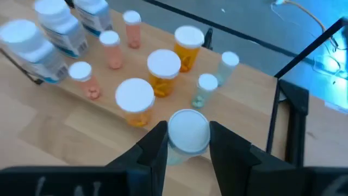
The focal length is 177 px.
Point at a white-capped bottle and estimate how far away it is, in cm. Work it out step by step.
Pixel: (188, 130)
Opposite edges: (188, 158), (188, 108)
Size in pixels = 158 - 108 = 50 px
Physical size: about 2.8 cm
Depth = focal length * physical size / size in pixels = 177 * 2.8 / 50 = 9.9 cm
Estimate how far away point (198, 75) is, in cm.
31.0
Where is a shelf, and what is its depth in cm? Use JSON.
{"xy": [117, 80], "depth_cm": 29.3}
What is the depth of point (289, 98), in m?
0.320
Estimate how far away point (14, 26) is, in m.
0.218
